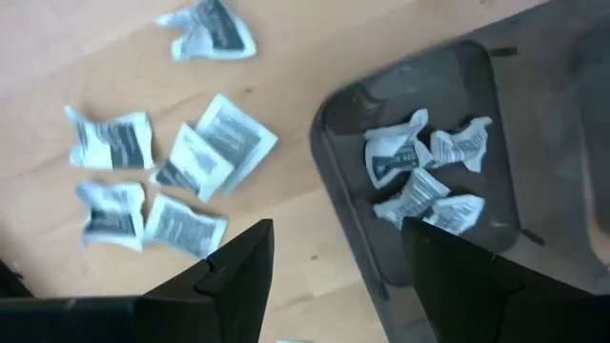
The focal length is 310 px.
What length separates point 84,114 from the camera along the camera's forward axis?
0.201 meters

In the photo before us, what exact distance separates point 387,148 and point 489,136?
0.078 meters

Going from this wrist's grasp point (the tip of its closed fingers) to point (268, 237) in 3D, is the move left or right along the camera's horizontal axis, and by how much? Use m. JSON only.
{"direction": "left", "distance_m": 0.022}

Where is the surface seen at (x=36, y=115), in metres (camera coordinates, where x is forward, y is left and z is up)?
(0.200, 0.178, 0.039)

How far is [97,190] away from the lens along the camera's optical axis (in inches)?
8.56

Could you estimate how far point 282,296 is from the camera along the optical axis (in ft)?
0.853

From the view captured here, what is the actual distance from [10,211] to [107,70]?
0.135 metres

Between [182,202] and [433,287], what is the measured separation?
0.190 meters

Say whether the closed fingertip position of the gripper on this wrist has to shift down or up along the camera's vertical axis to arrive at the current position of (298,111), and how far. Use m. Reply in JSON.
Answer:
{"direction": "up", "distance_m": 0.061}

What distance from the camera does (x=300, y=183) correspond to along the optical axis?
22.4 centimetres

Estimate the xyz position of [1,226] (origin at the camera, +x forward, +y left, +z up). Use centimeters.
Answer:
(22.8, 22.8, -3.8)

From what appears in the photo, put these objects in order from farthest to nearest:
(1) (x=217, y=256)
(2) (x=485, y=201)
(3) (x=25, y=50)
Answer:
(2) (x=485, y=201) > (3) (x=25, y=50) > (1) (x=217, y=256)

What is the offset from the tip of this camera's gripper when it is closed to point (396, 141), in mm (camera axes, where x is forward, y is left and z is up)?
(90, -47, 41)

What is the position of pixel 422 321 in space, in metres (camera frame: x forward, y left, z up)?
(0.275, -0.103, -0.132)

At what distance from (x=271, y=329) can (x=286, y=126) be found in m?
0.182

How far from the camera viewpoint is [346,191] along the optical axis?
0.745 ft

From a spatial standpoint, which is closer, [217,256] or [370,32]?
[217,256]

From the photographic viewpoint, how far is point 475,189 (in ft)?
0.756

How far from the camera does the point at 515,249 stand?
9.86 inches

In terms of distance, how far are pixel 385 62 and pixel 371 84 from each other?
0.016 m

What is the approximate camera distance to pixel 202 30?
17.8cm

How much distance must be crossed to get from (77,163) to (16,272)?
12.0 centimetres

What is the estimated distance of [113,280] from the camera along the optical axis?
9.78 inches

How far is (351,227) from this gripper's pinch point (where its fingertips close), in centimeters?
13.3

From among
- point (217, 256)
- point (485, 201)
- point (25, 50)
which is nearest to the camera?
point (217, 256)

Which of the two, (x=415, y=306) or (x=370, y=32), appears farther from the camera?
(x=415, y=306)

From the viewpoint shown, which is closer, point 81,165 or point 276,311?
point 81,165
